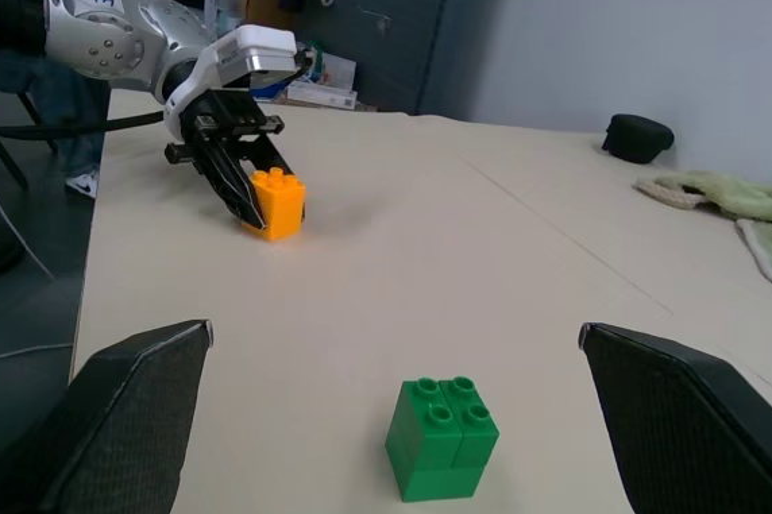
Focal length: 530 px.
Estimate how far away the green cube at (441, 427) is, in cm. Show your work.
Physical size ≈ 4.7 cm
Edges: (437, 379), (447, 498)
Size in the image = sqrt((447 - 437)^2 + (498 - 379)^2) = 119 px
Depth = focal length * physical size / size in the image = 530 * 4.7 / 119 = 20.9 cm
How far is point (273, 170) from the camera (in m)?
0.360
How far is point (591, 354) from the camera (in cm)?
9.8
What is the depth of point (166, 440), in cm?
8.0
